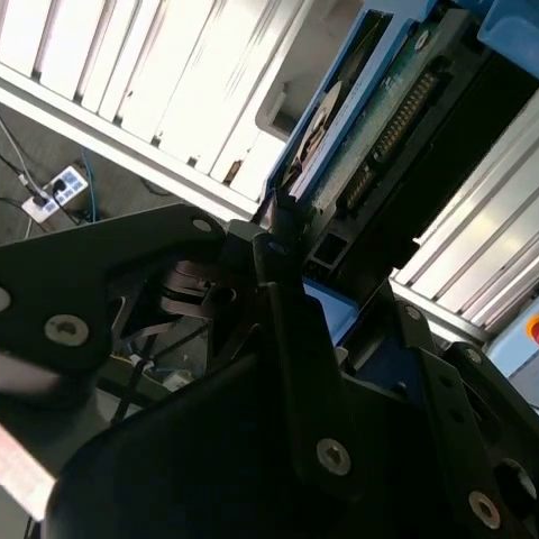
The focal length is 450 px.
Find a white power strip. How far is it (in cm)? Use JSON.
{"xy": [76, 184], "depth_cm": 134.0}
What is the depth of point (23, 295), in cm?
6.9
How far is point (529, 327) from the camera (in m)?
0.50
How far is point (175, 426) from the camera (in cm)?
6.6
